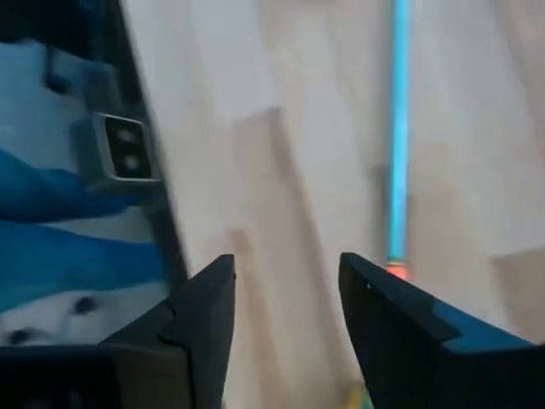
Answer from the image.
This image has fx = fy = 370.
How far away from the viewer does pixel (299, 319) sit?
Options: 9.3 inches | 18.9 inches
9.3 inches
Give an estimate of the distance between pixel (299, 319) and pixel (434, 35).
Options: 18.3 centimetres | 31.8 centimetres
18.3 centimetres
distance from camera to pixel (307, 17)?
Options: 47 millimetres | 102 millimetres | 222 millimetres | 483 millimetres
222 millimetres
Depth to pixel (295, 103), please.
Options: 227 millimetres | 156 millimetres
227 millimetres
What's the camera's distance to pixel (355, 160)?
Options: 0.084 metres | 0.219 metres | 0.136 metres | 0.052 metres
0.219 metres
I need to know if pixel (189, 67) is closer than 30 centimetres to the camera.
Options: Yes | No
Yes
